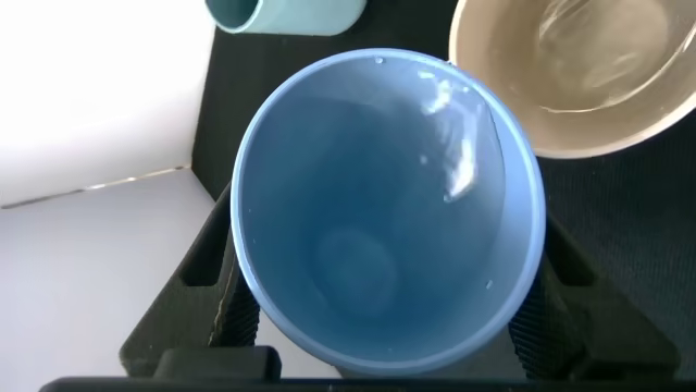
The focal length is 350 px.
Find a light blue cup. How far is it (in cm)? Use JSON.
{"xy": [269, 16], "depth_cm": 20.9}
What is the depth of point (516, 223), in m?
0.08
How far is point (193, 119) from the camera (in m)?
0.49
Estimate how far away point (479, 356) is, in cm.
27.9
